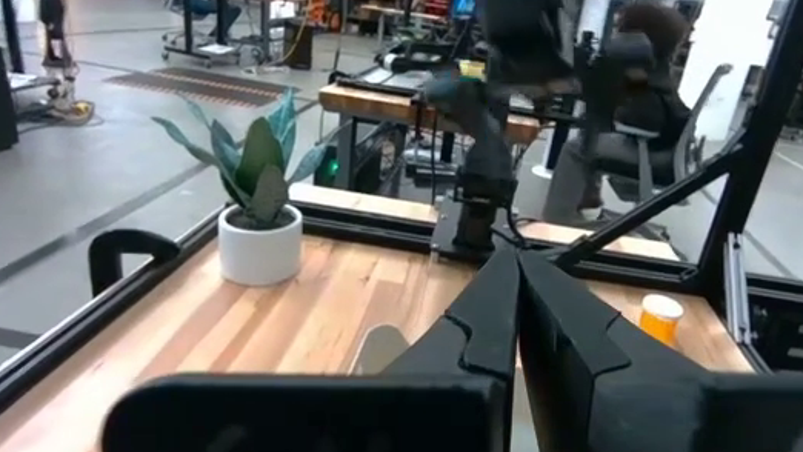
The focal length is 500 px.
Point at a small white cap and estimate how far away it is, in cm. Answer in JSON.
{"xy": [662, 306], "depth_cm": 59.3}
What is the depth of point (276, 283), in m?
0.620
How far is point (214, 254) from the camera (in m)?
0.654
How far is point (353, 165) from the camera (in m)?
2.064
